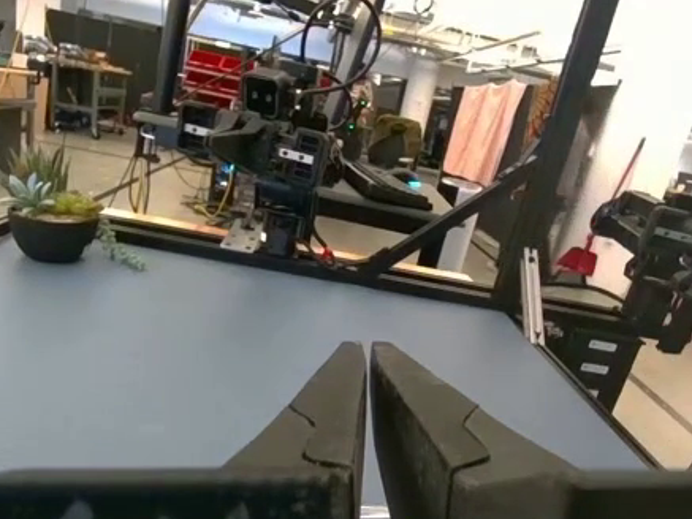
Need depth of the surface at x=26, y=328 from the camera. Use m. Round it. 0.46
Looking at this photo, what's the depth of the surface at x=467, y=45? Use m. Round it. 4.51
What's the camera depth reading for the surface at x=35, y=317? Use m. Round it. 0.48
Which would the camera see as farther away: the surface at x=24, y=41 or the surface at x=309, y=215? surface at x=24, y=41
